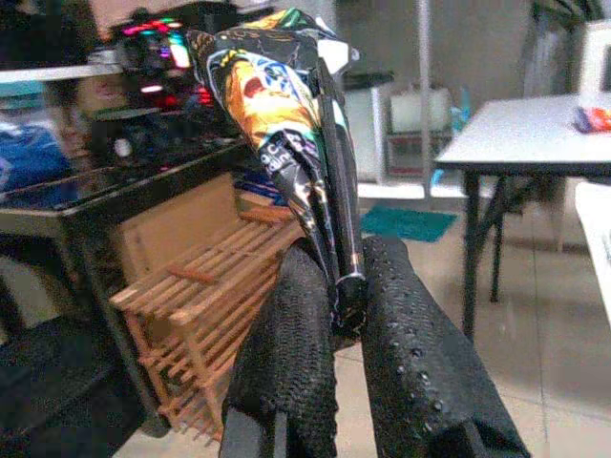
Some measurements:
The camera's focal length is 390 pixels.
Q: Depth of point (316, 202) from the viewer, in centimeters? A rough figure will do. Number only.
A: 10
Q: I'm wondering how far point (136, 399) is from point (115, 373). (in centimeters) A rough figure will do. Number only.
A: 9
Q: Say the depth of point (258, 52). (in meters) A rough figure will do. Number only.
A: 0.13
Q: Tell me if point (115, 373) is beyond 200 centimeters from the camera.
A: No.
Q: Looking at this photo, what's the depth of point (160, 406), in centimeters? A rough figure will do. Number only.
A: 101
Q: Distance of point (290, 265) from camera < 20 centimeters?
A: Yes.
